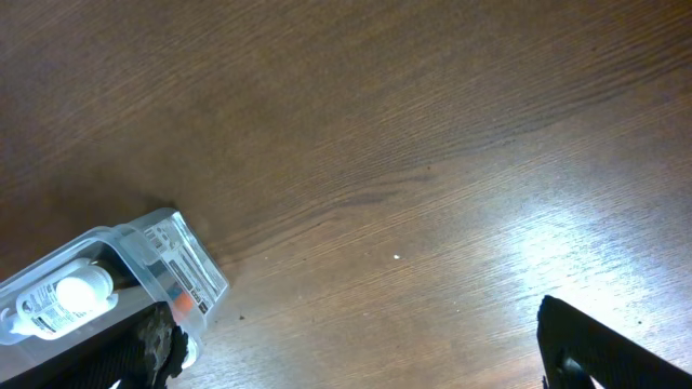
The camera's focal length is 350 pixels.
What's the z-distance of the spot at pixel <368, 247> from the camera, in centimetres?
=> roughly 34.6 cm
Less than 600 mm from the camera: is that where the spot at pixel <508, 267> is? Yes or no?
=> yes
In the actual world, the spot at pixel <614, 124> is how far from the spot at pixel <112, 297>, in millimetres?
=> roughly 428 mm
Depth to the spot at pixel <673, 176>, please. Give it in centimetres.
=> roughly 30.1 cm
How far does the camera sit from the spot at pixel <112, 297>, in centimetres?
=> roughly 26.4 cm
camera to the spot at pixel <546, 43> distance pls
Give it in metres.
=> roughly 0.282 m
